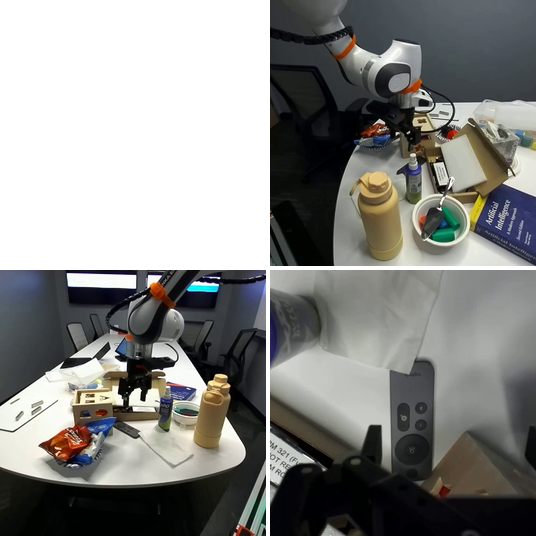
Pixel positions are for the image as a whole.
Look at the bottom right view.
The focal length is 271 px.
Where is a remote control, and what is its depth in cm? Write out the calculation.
Position in the image: (411, 417)
Endpoints: (391, 421), (433, 421)
Apparent size = 433 − 391 = 42 px
Physical size ≈ 4.6 cm
Depth = focal length × physical size / apparent size = 271 × 4.6 / 42 = 29.7 cm
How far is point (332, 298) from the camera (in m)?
0.249
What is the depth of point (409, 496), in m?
0.087
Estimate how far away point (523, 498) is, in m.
0.096
